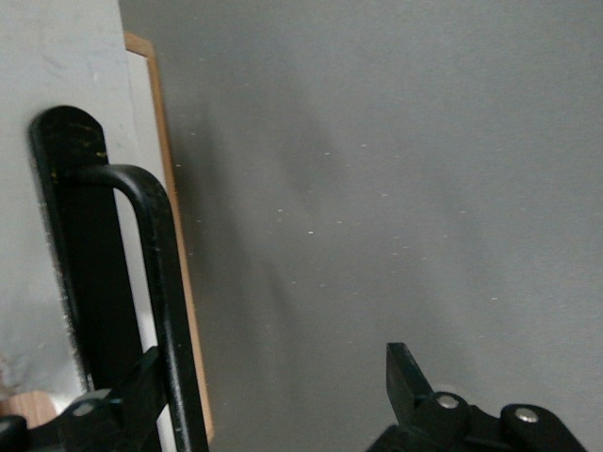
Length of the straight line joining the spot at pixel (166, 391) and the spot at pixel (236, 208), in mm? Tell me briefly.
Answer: distance from the spot at pixel (166, 391) to the spot at pixel (236, 208) is roughly 173 millimeters
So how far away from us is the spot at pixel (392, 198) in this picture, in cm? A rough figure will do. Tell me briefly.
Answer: The spot at pixel (392, 198) appears at a camera distance of 26 centimeters.
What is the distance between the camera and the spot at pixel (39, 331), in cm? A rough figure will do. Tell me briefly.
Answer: The distance between the lens and the spot at pixel (39, 331) is 14 centimeters.
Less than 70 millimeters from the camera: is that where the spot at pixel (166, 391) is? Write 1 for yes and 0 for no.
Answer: 0
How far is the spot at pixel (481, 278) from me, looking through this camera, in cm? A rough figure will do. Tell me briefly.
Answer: In this image, the depth of the spot at pixel (481, 278) is roughly 26 centimeters.
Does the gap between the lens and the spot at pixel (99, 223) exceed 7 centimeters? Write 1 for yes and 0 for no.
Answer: 1
